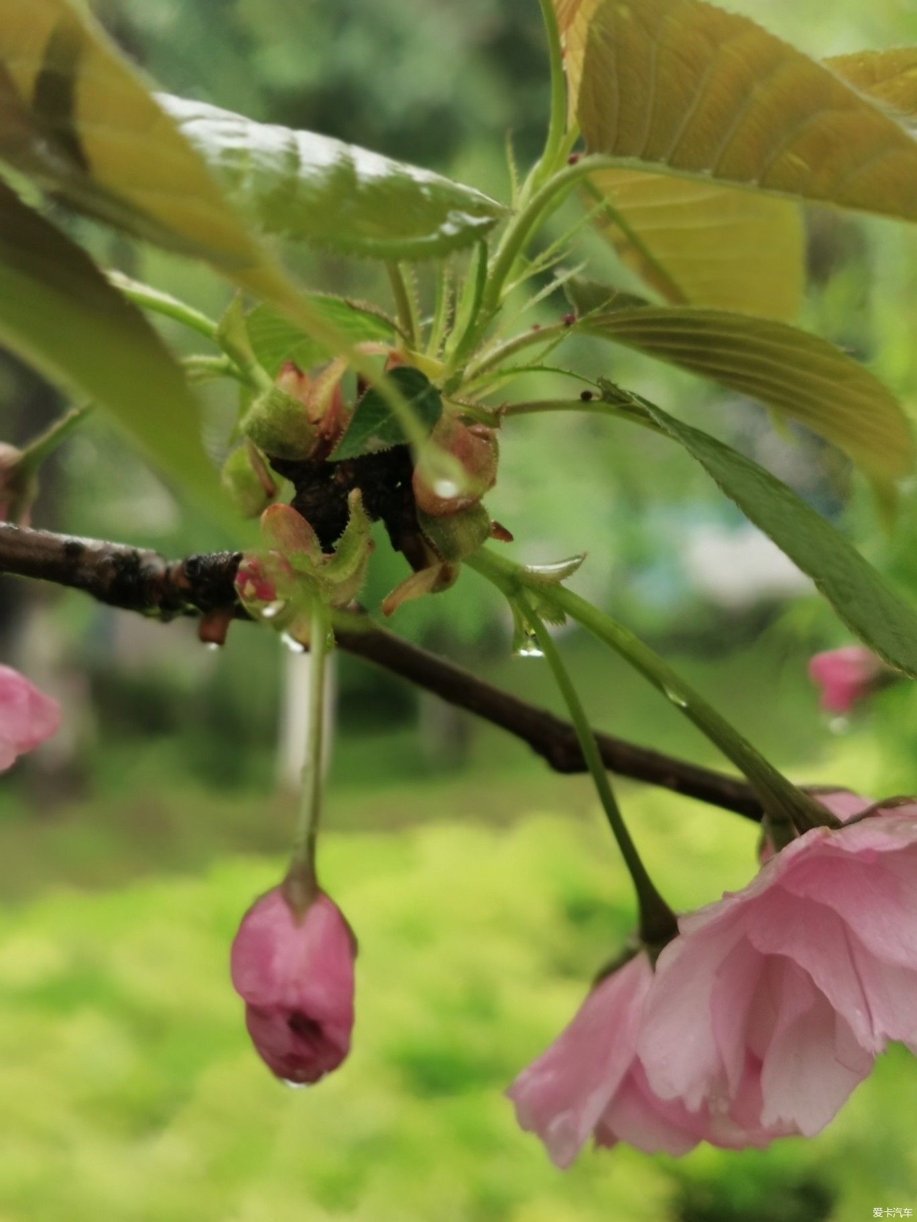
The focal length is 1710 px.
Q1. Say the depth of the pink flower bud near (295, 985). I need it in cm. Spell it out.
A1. fourteen centimetres

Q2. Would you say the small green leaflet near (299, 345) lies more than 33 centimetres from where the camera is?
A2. nope

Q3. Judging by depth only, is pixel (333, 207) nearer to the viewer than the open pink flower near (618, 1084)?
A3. yep

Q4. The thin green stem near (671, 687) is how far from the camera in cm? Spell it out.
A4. sixteen centimetres

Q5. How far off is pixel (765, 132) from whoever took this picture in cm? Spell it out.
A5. fourteen centimetres

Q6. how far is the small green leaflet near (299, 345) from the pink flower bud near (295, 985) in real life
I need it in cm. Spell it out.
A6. seven centimetres

